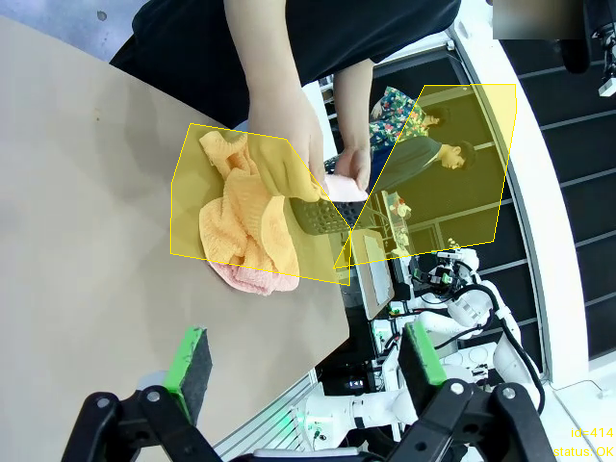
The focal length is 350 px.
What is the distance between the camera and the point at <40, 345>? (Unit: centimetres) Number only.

26.6

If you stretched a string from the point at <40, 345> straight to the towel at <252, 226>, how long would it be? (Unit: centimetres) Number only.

42.4

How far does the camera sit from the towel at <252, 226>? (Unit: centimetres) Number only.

63.4

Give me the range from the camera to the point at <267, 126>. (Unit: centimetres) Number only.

42.7

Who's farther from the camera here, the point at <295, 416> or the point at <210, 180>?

point at <295, 416>

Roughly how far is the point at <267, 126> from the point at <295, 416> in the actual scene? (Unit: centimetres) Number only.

87.2

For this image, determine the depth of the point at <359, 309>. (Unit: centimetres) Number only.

201.4

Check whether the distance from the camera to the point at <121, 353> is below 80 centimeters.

yes

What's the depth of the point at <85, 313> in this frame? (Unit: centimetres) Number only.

33.2

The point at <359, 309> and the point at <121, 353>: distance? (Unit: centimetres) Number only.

175.8

